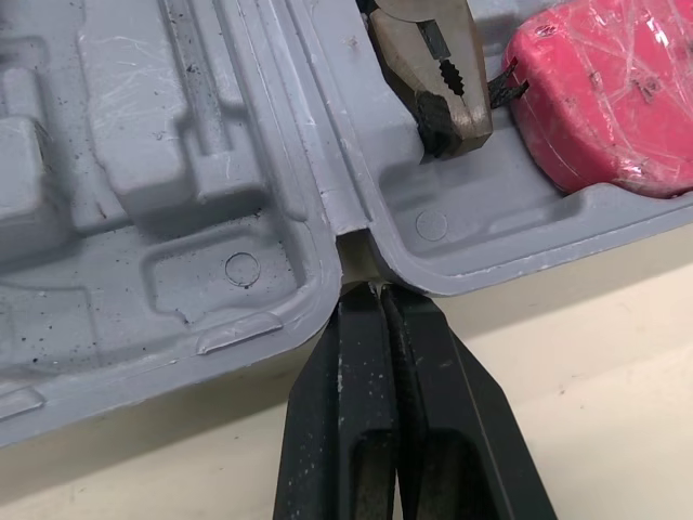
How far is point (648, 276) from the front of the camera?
0.366 ft

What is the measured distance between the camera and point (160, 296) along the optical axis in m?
0.09

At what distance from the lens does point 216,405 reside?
91 mm

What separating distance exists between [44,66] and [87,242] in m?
0.05

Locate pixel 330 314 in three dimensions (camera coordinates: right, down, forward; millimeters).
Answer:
(-3, 9, 77)

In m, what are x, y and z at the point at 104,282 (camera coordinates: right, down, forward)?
(-0.052, 0.004, 0.091)

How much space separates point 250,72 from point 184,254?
43 millimetres

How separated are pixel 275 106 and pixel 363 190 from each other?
1.10 inches

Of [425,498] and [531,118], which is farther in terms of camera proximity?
[531,118]

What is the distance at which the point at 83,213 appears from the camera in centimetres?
9.1

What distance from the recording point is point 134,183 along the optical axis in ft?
0.28

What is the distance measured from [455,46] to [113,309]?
0.10 meters

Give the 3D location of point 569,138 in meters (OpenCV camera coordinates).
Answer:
(0.052, -0.029, 0.099)

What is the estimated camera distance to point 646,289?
11.1cm

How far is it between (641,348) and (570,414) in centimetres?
2.7

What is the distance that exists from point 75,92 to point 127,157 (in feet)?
0.09

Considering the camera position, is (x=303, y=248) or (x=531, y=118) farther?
(x=531, y=118)

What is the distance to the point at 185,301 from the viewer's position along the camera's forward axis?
9.2cm

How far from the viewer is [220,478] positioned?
0.09m

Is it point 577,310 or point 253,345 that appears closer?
point 253,345

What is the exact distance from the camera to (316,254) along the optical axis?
0.266 feet
